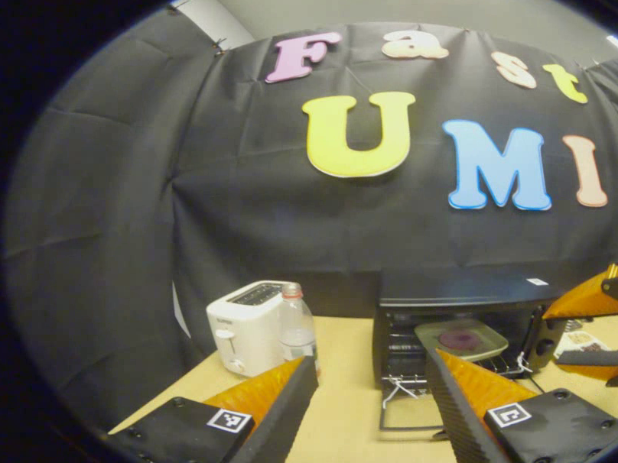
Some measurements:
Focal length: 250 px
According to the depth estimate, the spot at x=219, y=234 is 0.79 m from the camera.
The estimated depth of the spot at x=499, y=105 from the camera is 0.54 m.
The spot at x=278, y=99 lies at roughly 0.76 m from the camera.
